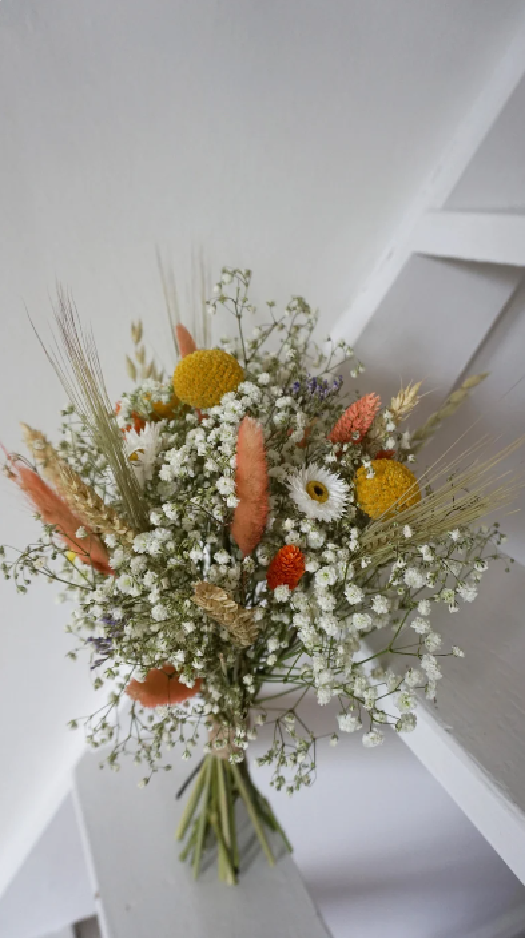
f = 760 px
Give your best guess for how wide the orange dried flower seen at (160, 688) is. 21 mm wide.
Give your best guess for how wide the yellow billy ball seen at (206, 377) is. 39 mm wide.
Give your best guess for how wide the dried wheat stalk seen at (75, 489) is. 13 mm wide.
How far off is the orange dried flower seen at (160, 688) from whoever took this picture? I'd estimate 442 mm.
How long is the pink bunny tail grass seen at (250, 487) in reality? I'd say 70 mm.
